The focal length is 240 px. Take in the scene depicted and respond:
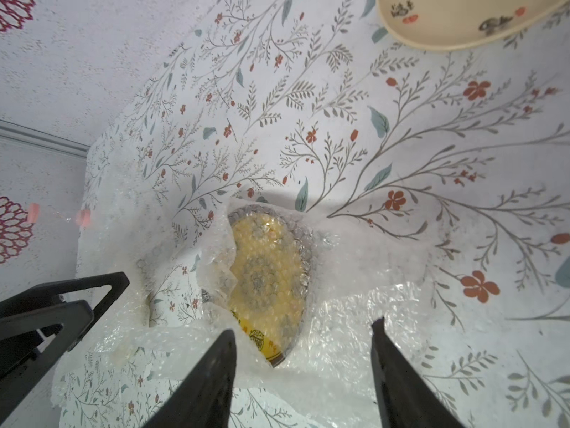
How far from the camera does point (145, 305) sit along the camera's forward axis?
1.278 feet

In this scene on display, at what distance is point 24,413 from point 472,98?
3.239 feet

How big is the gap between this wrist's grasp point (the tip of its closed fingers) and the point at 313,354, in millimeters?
135

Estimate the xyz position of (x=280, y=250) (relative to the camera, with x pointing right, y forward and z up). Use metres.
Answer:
(-0.004, 0.236, -0.034)

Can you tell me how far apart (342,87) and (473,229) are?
0.539 feet

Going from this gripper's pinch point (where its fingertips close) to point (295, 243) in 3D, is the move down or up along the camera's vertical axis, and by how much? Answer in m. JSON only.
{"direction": "up", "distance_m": 0.022}

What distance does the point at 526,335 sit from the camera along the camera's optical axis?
0.427ft

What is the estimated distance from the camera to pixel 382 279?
0.608 feet

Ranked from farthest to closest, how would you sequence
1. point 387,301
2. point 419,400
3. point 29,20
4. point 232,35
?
point 29,20 → point 232,35 → point 387,301 → point 419,400

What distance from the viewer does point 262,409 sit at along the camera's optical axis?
244mm

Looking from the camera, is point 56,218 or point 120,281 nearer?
point 120,281

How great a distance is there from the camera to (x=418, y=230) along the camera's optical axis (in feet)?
0.57

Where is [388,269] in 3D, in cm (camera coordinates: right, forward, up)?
(8.3, 18.3, -4.1)

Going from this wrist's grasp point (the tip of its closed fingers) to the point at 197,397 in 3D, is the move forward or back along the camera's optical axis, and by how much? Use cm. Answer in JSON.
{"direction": "back", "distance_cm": 2.9}

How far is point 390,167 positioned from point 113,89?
695 millimetres

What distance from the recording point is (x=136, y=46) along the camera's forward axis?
51.4 centimetres

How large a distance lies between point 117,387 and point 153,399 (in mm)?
130

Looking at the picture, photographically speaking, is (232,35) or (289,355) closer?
(289,355)

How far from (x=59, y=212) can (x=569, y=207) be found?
3.240ft

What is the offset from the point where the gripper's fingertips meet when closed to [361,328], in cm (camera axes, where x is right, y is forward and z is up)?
(5.4, 9.6, -3.8)

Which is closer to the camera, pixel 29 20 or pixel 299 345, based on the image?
pixel 299 345

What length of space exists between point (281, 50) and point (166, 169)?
0.897ft

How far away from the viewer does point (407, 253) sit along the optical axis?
0.18m

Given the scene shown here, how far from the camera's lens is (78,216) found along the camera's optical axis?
0.66 m

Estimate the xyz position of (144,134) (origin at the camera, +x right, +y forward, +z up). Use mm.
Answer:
(-288, 516, 153)

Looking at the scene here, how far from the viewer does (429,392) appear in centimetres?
6.3

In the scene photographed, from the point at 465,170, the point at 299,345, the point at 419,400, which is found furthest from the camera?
the point at 299,345
